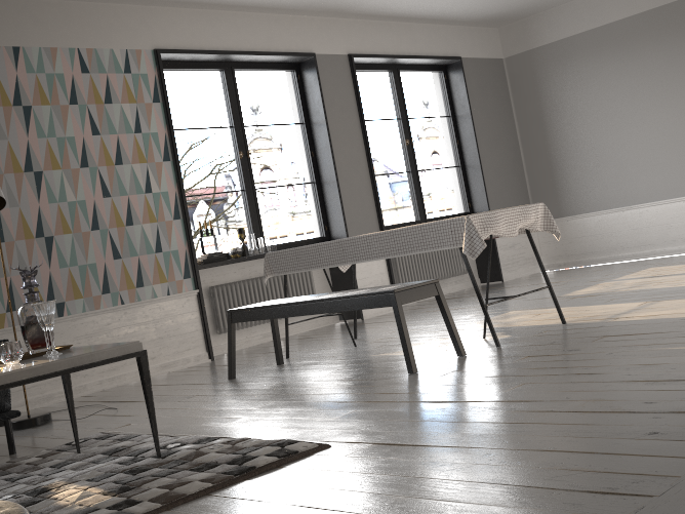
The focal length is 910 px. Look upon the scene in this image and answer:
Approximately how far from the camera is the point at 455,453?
3.03 meters

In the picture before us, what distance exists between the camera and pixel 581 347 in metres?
4.74

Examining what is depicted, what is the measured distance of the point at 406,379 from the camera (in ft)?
15.6

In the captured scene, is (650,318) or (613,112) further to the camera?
(613,112)

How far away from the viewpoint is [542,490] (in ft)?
8.12

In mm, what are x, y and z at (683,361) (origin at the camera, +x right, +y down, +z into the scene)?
(1445, 441, 3876)

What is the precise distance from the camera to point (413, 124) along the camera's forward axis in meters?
57.3

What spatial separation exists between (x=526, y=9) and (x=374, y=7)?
224cm

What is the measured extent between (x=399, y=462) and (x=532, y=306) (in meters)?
4.34

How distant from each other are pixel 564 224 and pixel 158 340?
17.9ft

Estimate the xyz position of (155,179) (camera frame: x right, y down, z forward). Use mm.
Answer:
(-1522, -635, 7352)

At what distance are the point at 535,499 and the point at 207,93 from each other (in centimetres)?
4551

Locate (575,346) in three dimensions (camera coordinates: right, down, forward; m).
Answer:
(1.23, 0.47, 4.81)

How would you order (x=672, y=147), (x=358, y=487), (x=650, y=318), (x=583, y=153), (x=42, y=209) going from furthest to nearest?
(x=583, y=153)
(x=672, y=147)
(x=42, y=209)
(x=650, y=318)
(x=358, y=487)

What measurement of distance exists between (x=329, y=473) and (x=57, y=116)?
465 centimetres

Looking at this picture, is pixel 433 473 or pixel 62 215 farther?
pixel 62 215

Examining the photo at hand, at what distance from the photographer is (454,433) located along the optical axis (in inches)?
130

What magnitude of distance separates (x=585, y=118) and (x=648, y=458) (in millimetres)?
8217

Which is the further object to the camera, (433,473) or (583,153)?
(583,153)

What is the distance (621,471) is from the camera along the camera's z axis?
252 centimetres

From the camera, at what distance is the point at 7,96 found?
656 centimetres

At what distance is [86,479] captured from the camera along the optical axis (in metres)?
3.62

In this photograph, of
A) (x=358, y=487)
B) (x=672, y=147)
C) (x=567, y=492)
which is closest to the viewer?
(x=567, y=492)
